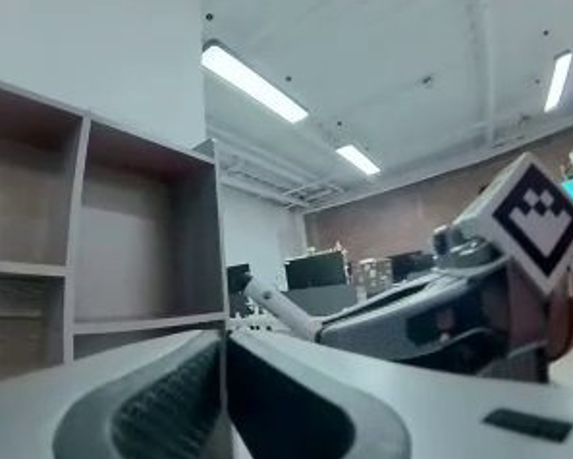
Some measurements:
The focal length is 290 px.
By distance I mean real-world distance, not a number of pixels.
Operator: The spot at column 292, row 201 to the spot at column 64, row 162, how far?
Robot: 479cm
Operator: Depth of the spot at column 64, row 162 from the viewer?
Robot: 33cm
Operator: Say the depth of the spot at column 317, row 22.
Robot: 208cm
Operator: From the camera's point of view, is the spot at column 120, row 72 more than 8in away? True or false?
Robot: true
